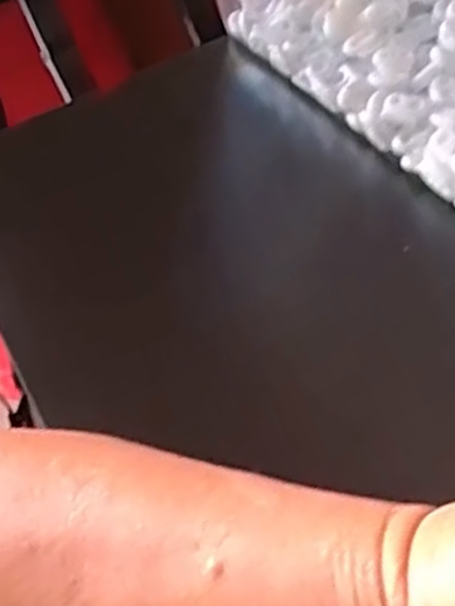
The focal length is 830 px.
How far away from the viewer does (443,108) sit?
0.398 meters

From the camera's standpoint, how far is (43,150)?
0.466 m

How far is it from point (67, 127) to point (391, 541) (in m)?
0.324

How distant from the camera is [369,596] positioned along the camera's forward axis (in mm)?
201

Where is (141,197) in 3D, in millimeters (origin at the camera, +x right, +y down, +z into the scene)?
(-53, -67, 517)

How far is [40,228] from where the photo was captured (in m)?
0.508

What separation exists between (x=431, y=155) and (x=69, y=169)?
8.40 inches

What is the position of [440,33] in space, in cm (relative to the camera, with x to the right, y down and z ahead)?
(11.8, -14.9, 44.7)

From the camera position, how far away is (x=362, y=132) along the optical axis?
40.5 centimetres

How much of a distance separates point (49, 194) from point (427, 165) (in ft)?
0.744

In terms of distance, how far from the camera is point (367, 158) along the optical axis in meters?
0.416

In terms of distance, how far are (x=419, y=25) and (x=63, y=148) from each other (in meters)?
0.212

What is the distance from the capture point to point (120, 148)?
1.596ft

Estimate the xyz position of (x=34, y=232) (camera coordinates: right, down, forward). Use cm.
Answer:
(-11.7, -4.4, 50.8)

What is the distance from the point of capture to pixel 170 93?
0.474 m

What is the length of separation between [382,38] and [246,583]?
0.328 metres

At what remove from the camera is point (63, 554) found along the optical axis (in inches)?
9.32
